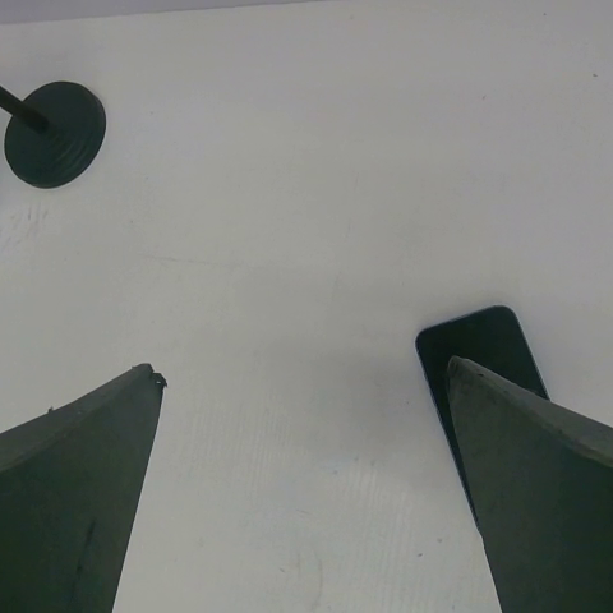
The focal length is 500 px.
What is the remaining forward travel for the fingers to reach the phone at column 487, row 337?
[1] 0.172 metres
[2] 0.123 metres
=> [2]
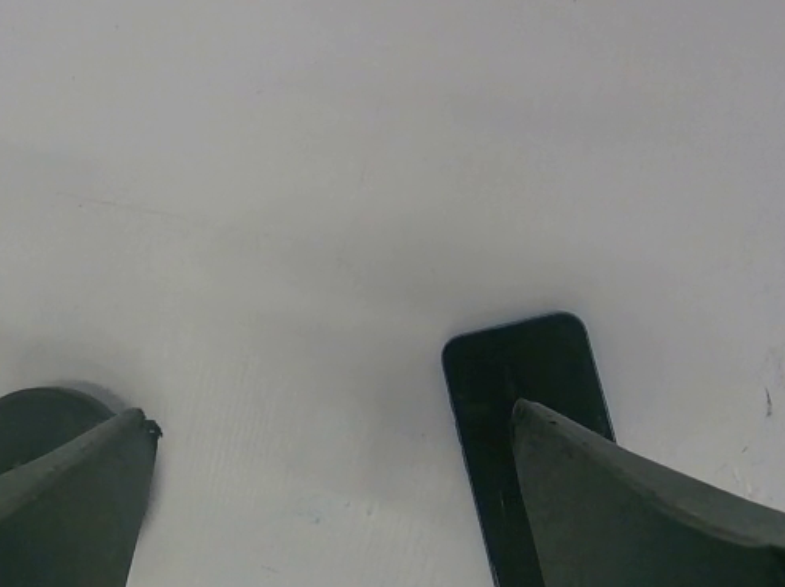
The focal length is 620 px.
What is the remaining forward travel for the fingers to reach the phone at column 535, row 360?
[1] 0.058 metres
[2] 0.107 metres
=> [2]
